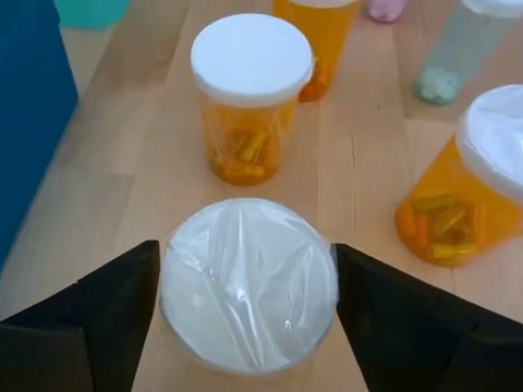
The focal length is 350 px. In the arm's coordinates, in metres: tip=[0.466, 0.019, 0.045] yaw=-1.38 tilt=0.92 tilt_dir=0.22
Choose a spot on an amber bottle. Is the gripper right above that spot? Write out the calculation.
Amber bottle: pixel (250, 285)
Where the gripper would land: (245, 261)
Gap right in the image ≈ 0.001 m
Gap up in the image ≈ -0.012 m
Image right, in the arm's axes = (cos(yaw), sin(yaw)) = (cos(-1.38), sin(-1.38)) = (0.190, -0.982)
Image up, in the arm's axes = (-sin(yaw), cos(yaw)) = (0.982, 0.190)
Move = gap right * image right + gap up * image up = 0.001 * (0.190, -0.982) + (-0.012) * (0.982, 0.190) = (-0.012, -0.003) m
Target = tip + move = (0.466, 0.019) + (-0.012, -0.003) = (0.454, 0.016) m
Distance to move = sqrt((-0.012)^2 + (-0.003)^2) = 0.012 m
Lined up (within 0.02 m)? 0.012 < 0.02, so yes
